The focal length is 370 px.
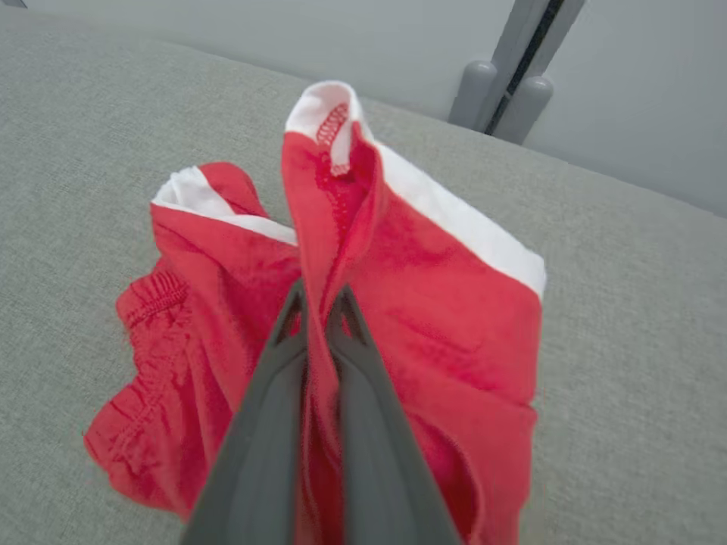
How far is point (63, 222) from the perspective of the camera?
19.7cm

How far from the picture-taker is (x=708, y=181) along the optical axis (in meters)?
0.494

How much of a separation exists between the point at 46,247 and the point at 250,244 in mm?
144

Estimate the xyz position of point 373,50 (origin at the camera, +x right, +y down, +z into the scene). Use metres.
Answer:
(0.014, -0.308, 0.511)

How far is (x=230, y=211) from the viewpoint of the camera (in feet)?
0.492

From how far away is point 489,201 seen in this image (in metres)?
0.235

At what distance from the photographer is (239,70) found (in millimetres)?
285

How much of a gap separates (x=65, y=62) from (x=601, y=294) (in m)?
0.418

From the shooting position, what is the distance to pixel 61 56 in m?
0.275

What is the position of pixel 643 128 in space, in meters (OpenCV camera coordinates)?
(0.337, -0.175, 0.472)

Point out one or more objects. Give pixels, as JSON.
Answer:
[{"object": "garment", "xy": [447, 319]}]

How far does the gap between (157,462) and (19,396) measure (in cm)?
8.9

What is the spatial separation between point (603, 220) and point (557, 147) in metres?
0.352

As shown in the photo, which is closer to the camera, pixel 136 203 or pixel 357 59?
pixel 136 203

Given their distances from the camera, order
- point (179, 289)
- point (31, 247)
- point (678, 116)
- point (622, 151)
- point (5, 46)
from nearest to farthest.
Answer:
point (179, 289) < point (31, 247) < point (5, 46) < point (678, 116) < point (622, 151)

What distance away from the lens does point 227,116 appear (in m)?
0.253

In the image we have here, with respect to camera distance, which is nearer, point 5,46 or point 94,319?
point 94,319

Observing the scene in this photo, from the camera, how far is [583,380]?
18.6 cm
